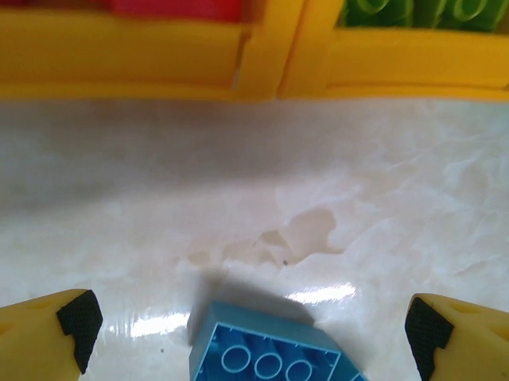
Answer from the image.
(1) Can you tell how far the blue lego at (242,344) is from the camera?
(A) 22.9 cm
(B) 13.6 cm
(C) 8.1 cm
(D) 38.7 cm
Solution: B
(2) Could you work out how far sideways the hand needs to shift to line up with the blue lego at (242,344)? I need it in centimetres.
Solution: left 0.4 cm
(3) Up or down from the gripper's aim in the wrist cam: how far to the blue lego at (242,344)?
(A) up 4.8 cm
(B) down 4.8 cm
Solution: B
